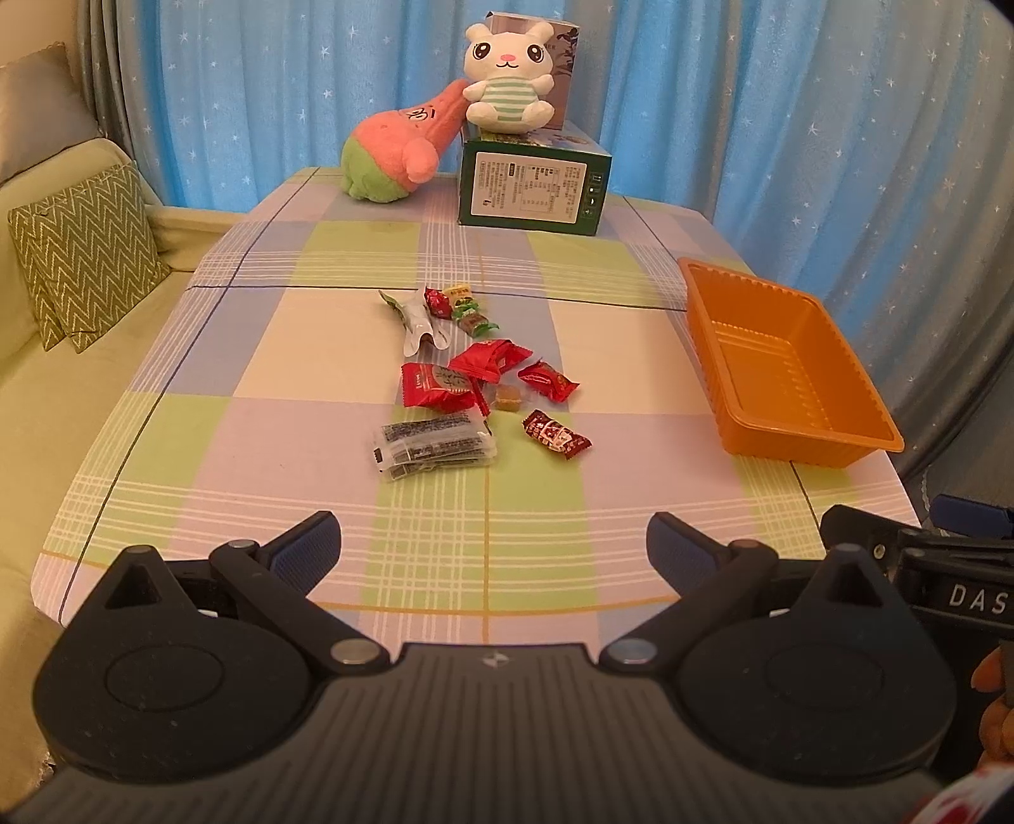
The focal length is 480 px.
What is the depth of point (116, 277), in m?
0.89
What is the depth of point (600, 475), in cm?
36.0
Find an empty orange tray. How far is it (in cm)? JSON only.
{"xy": [786, 368], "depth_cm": 49.8}
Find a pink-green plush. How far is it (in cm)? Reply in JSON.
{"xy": [400, 159], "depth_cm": 60.6}
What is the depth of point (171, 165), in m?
1.05
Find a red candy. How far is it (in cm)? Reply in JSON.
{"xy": [556, 435], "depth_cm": 36.5}
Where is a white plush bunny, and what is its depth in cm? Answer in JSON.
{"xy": [507, 83], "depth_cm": 53.4}
